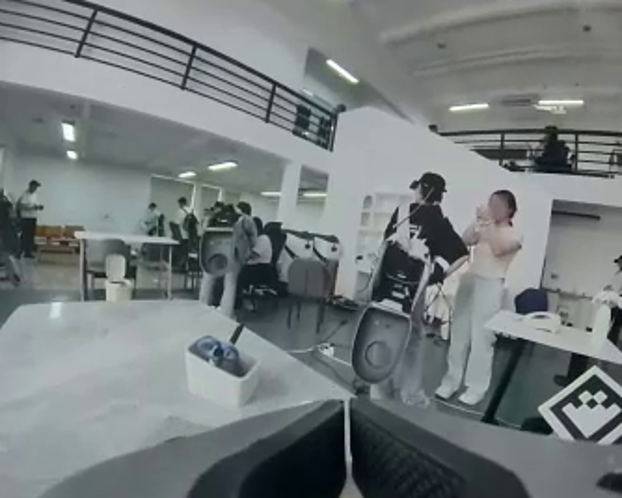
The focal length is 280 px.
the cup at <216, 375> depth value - 44 centimeters
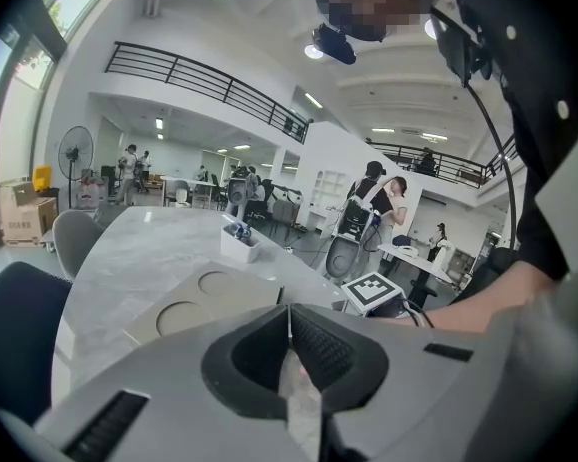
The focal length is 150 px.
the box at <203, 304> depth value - 22 centimeters
